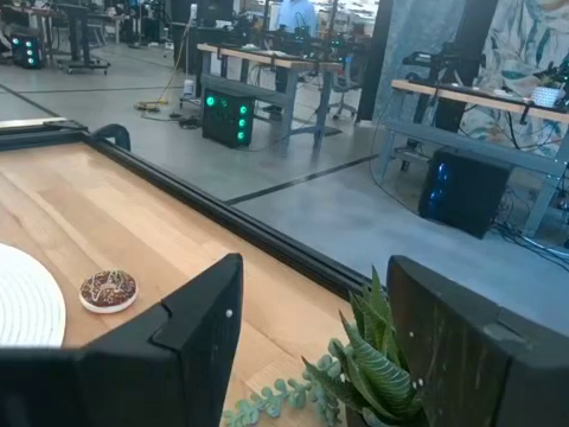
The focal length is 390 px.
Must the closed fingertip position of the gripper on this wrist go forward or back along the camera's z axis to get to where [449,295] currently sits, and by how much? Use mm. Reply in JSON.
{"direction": "back", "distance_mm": 30}

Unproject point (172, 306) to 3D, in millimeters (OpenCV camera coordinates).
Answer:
(-21, 17, 72)

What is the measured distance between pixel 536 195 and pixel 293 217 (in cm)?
160.5

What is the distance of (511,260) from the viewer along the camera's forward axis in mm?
2249

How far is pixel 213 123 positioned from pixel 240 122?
305 mm

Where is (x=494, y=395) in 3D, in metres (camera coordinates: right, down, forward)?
(0.034, 0.029, 0.062)

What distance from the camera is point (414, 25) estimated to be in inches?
168.50

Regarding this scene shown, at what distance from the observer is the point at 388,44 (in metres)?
4.417

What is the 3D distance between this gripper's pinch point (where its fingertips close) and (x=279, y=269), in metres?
0.327

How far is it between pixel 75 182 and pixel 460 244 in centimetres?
224.5

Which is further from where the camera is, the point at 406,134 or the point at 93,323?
the point at 406,134

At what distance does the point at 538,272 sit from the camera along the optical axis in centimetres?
216.7

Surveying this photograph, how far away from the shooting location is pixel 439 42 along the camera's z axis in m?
4.244

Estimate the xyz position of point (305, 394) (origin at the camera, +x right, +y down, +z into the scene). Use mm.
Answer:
(15, 129, 277)

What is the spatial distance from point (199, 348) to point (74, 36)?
5665 mm

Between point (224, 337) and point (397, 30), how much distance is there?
492.6 cm

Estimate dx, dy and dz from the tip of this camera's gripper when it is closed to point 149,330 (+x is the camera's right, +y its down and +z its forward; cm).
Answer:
(-3.0, 0.2, -4.6)

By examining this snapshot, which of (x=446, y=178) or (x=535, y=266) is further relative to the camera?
(x=446, y=178)

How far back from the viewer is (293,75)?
3.121 meters

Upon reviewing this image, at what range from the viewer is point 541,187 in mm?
2448

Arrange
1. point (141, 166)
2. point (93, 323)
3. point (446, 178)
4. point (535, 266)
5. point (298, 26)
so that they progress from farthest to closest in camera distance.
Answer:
1. point (298, 26)
2. point (446, 178)
3. point (535, 266)
4. point (141, 166)
5. point (93, 323)

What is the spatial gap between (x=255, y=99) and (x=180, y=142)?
0.766 m

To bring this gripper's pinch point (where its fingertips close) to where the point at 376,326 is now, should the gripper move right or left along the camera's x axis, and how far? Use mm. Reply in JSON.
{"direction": "right", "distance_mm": 39}

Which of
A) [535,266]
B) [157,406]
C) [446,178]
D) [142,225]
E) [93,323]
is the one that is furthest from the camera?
[446,178]

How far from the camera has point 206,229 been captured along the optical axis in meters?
0.493

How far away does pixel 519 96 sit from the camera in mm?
2551
